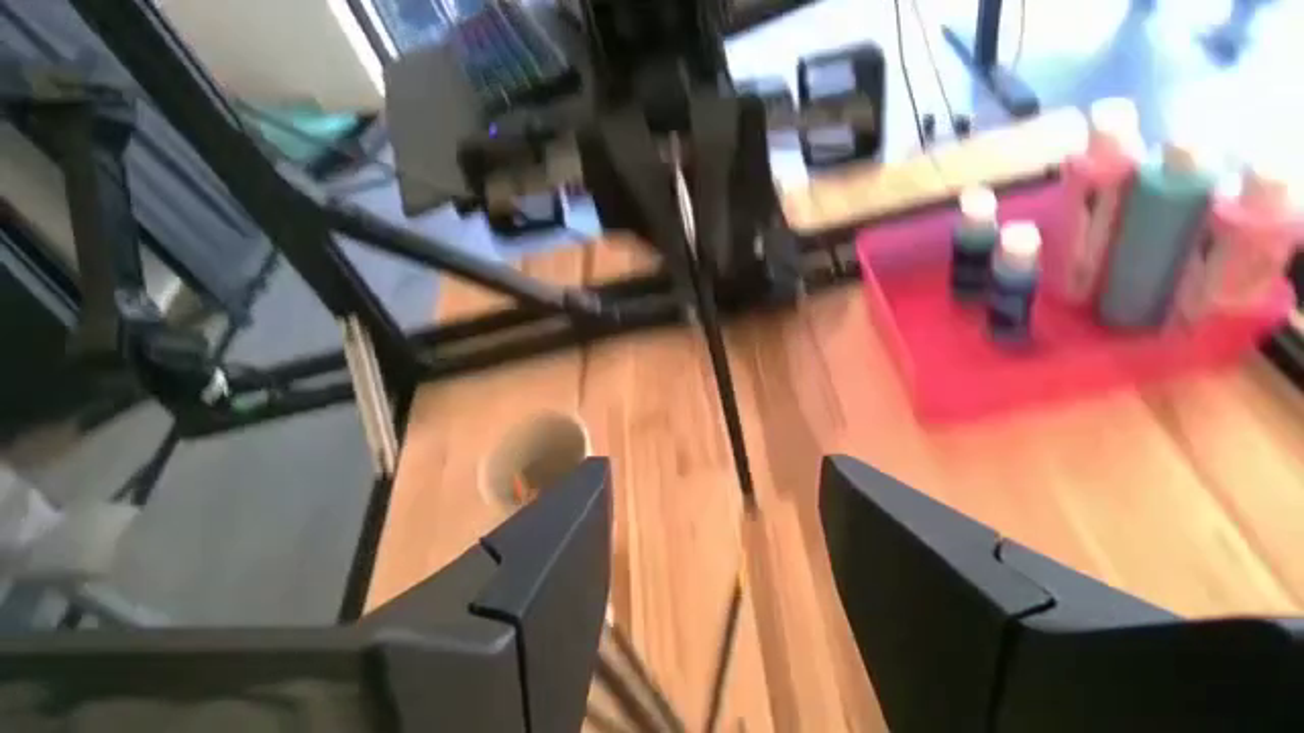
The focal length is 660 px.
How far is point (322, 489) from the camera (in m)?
1.795
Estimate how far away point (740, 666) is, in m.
0.433
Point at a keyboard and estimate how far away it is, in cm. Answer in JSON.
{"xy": [518, 70], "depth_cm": 94.7}
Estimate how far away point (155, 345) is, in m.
0.645
